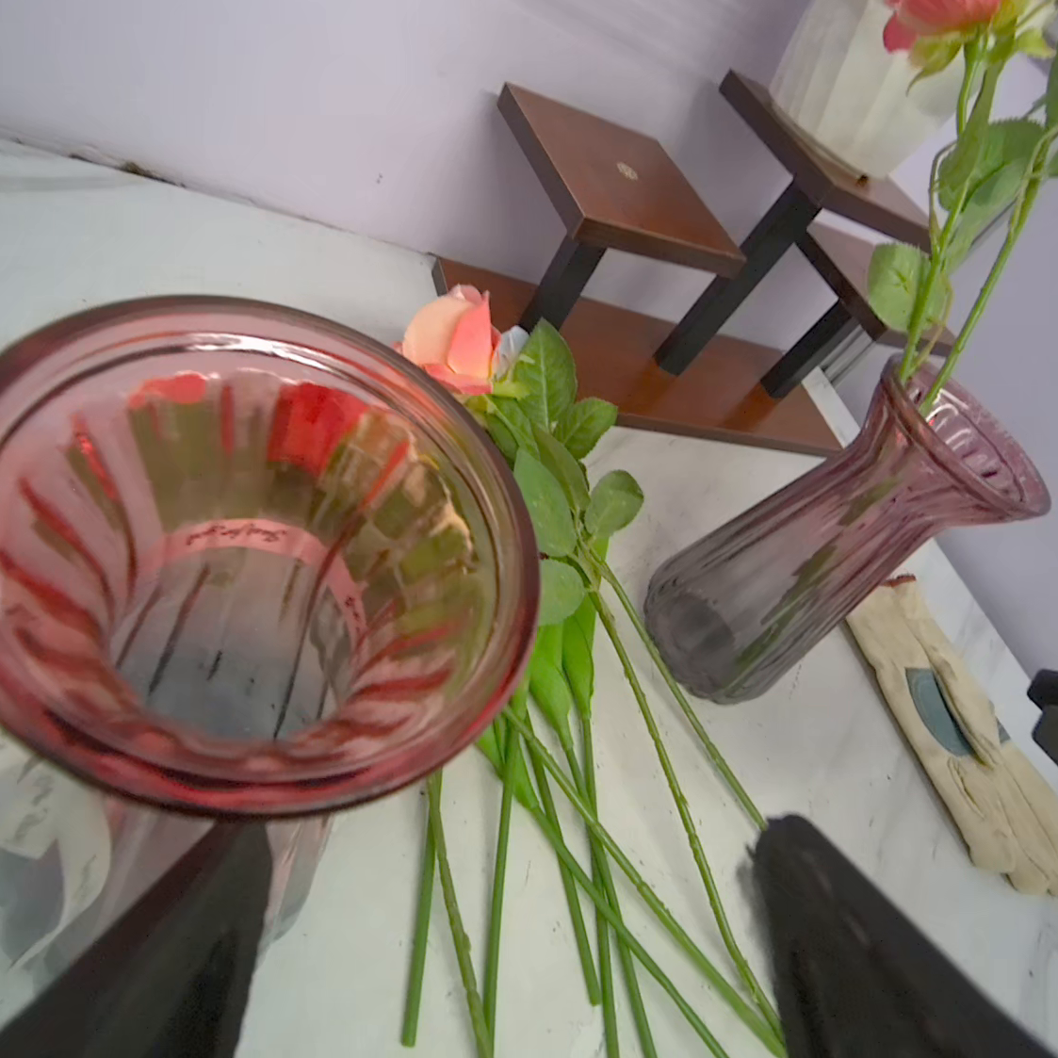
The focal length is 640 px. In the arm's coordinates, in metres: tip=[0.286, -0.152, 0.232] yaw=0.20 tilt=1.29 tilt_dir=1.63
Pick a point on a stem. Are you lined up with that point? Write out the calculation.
Stem: at (665, 764)
Going straight down, the gripper lands at: (257, 1040)
Error right in the picture ~ 0.196 m
Error up in the picture ~ 0.129 m
Picture right, in the arm's axes = (cos(yaw), sin(yaw)) = (cos(0.20), sin(0.20)) = (0.980, 0.199)
Picture up, in the arm's axes = (-sin(yaw), cos(yaw)) = (-0.199, 0.980)
Move = error right * picture right + error up * picture up = 0.196 * (0.980, 0.199) + 0.129 * (-0.199, 0.980) = (0.166, 0.165) m
New position = tip + move = (0.286, -0.152) + (0.166, 0.165) = (0.452, 0.013) m
Length of the move = sqrt(0.166**2 + 0.165**2) = 0.234 m
Lined up (within 0.02 m)? 0.234 >= 0.02, so no
